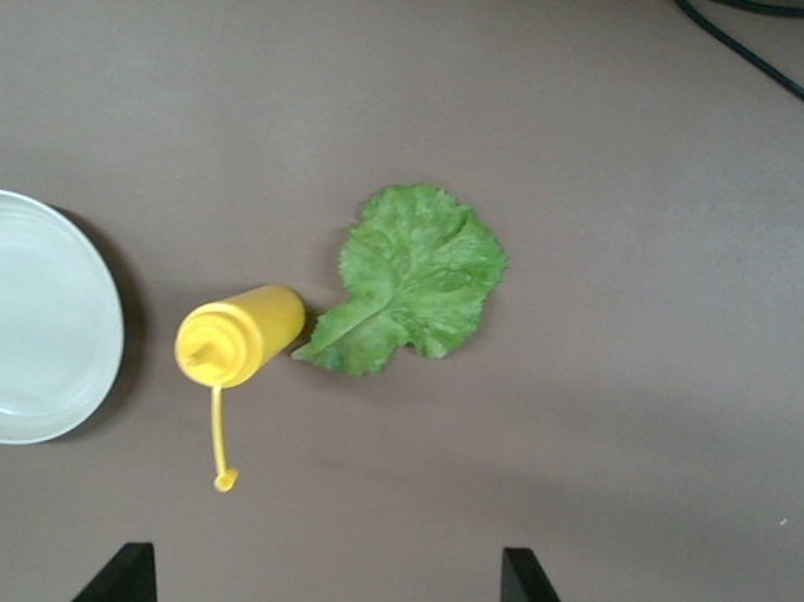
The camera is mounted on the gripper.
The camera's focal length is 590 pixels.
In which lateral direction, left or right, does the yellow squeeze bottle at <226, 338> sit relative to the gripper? Left
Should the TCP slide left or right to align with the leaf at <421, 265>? Right
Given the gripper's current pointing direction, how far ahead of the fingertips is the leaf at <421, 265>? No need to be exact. 28 cm
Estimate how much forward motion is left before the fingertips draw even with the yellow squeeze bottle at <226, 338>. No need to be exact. 15 cm
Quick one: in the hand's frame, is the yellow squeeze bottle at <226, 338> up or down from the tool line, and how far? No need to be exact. Up by 5 cm
